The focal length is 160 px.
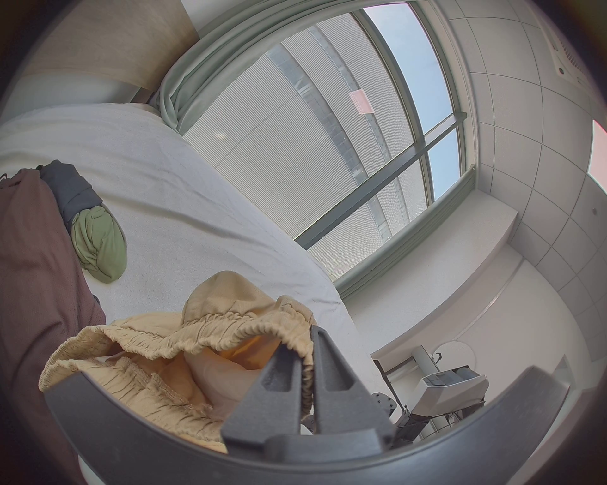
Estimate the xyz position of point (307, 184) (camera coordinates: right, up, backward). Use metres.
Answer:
(0.033, 0.475, -1.302)

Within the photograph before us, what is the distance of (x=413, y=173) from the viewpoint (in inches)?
56.16

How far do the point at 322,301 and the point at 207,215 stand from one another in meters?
0.746

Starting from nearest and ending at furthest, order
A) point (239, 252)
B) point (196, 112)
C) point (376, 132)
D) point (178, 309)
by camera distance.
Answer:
point (178, 309) < point (239, 252) < point (196, 112) < point (376, 132)

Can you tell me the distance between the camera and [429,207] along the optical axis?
1658 mm

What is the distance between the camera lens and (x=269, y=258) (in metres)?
0.738

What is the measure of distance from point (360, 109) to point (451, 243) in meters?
1.863

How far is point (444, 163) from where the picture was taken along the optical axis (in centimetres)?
145.4

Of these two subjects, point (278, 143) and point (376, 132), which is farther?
point (376, 132)

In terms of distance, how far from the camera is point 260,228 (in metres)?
0.904

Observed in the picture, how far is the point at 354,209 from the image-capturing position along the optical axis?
1.423 m

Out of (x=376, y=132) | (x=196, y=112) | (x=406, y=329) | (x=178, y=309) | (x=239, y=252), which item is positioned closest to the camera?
(x=178, y=309)

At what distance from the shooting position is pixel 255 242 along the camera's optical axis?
28.80 inches

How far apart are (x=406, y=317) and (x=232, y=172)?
85.11 inches

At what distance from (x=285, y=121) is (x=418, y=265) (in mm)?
2061

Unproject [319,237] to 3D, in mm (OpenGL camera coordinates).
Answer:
(150, 41, -1491)

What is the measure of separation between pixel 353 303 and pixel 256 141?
2.017 metres

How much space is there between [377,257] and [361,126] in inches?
52.85

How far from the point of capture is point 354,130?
3.713ft

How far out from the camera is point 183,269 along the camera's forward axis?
31.1 cm

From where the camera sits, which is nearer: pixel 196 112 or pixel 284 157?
pixel 196 112

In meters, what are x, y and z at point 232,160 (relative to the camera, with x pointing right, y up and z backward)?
(-0.492, 0.576, -1.014)

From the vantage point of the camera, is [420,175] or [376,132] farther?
[420,175]
